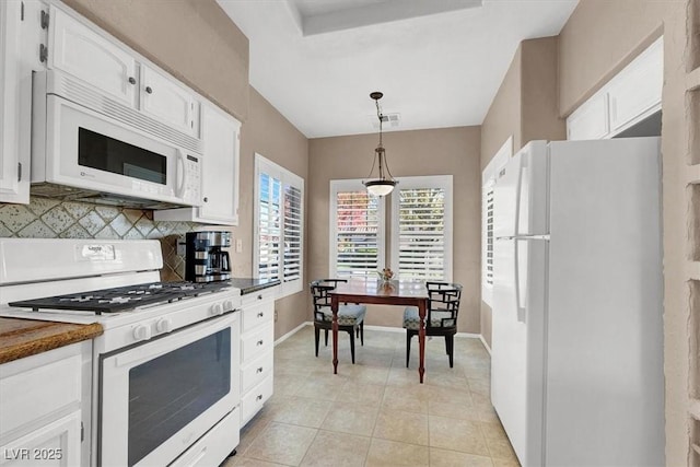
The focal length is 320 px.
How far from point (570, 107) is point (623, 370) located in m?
1.82

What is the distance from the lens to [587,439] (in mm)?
1568

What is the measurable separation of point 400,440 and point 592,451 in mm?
1031

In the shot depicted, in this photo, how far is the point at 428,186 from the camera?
4555mm

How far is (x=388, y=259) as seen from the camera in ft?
15.2

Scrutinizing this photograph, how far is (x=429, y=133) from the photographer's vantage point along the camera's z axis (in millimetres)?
4594

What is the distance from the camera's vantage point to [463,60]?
9.56ft

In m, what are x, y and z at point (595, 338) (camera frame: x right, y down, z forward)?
(1.20, 0.51, 1.58)

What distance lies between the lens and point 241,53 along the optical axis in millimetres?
2551

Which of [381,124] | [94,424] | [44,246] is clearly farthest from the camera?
[381,124]

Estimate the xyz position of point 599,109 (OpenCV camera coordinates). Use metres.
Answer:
(1.59, -0.79, 2.06)

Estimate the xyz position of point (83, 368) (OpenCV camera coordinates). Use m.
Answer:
(-0.88, 0.44, 1.07)

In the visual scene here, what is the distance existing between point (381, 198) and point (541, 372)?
131 inches

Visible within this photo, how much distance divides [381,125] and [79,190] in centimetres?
357

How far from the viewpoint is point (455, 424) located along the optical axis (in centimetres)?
227

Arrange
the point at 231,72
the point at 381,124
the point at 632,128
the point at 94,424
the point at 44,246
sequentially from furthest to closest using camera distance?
1. the point at 381,124
2. the point at 231,72
3. the point at 632,128
4. the point at 44,246
5. the point at 94,424

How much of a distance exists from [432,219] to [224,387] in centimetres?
345

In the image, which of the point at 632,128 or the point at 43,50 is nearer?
the point at 43,50

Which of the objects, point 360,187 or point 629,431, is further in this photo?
point 360,187

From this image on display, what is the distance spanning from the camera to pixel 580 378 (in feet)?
5.23

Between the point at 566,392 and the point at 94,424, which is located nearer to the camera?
the point at 94,424

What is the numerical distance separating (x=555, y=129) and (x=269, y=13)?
2344 mm

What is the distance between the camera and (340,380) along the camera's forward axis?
117 inches
